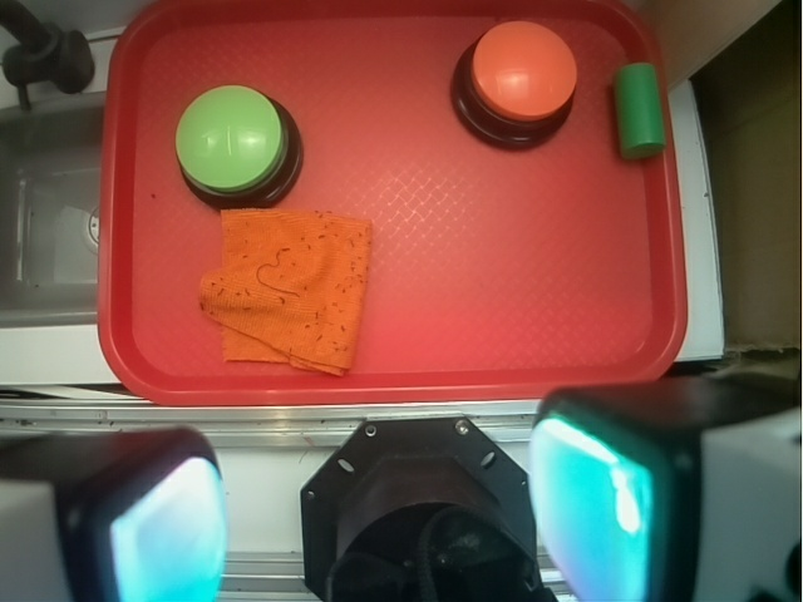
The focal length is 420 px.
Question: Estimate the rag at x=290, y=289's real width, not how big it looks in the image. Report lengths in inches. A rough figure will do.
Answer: 4

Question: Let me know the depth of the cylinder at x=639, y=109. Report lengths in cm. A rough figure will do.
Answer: 28

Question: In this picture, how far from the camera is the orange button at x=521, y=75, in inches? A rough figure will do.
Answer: 10

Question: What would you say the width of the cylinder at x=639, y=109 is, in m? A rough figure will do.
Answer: 0.03

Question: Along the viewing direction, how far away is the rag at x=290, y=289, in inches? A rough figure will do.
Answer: 10

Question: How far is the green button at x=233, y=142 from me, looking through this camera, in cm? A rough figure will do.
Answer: 26

